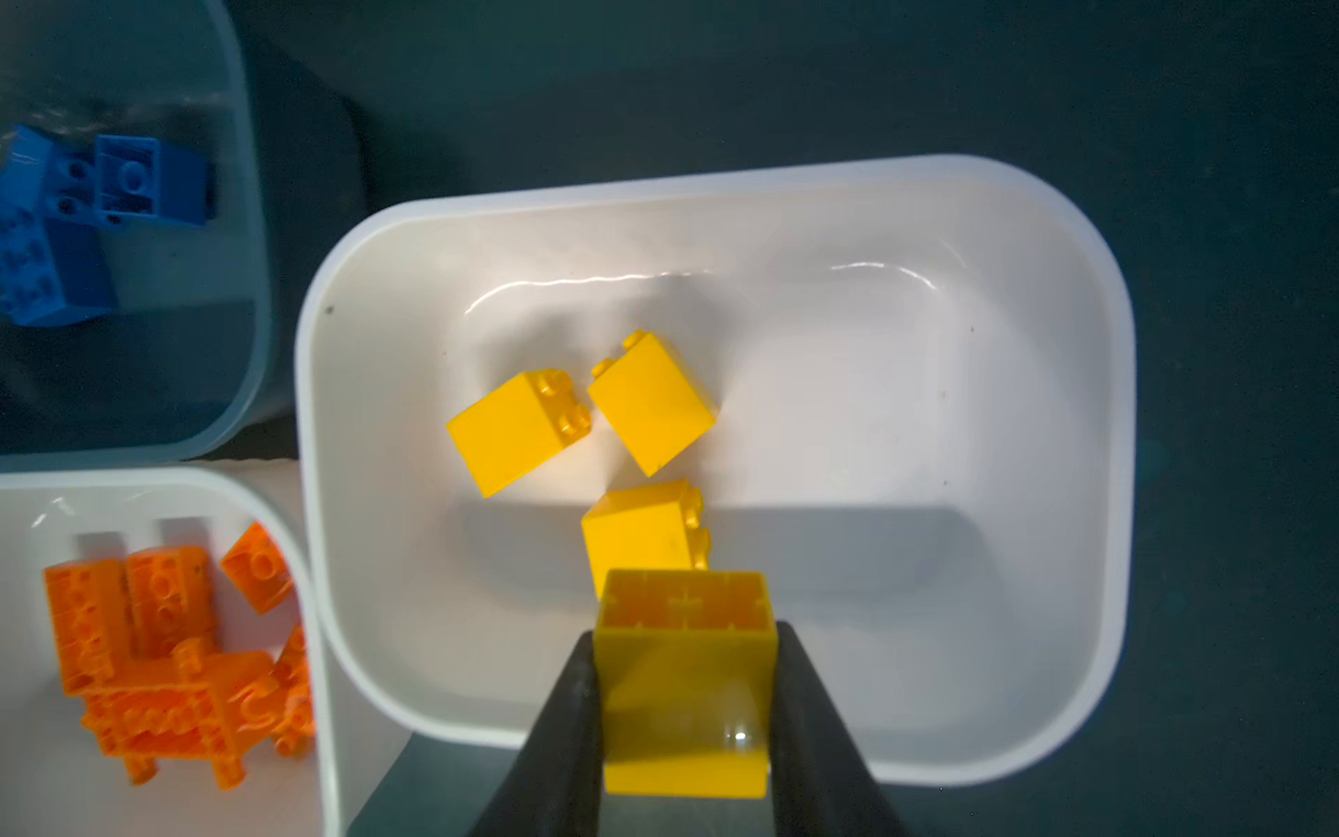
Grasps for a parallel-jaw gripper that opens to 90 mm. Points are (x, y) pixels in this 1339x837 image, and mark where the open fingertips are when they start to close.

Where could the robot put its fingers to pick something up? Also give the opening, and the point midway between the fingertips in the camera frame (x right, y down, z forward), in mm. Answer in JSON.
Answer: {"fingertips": [[504, 365], [567, 482]], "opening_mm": 54, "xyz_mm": [-58, 14, 199]}

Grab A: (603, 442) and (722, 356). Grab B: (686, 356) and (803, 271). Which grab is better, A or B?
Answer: A

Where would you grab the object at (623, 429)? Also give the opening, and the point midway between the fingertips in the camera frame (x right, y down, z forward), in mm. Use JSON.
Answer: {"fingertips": [[607, 437], [710, 349]], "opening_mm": 54, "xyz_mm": [-6, 2, 191]}

